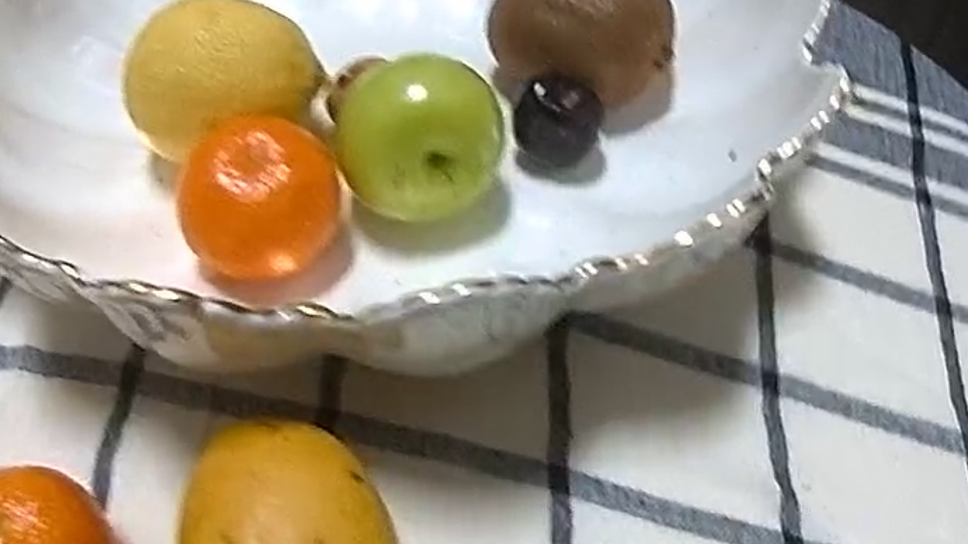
- Suppose the gripper picks items starting from the bottom of the frame and working up. Which of the small brown fruit at column 578, row 10 or the mango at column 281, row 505 does it pick second?
- the small brown fruit
- Cropping away the half of the image with the mango, which half would be kept, right or left?
- right
- After rotating the photo 90 degrees counterclockwise, is the green apple lower or higher than the small brown fruit at column 578, row 10?
- lower
- A robot must accept the correct claim about distance to the camera. Which does it accept: the mango is nearer or the dark purple round fruit at column 554, row 124 is nearer?
- the mango is nearer
- To shift a zoomed-in viewing window from the small brown fruit at column 578, row 10 over to the mango, would the window move right or left?
- left
- In pixel coordinates with the origin at the top-left and y increasing downward, which has the larger y value: the mango or the dark purple round fruit at column 554, row 124?
- the mango
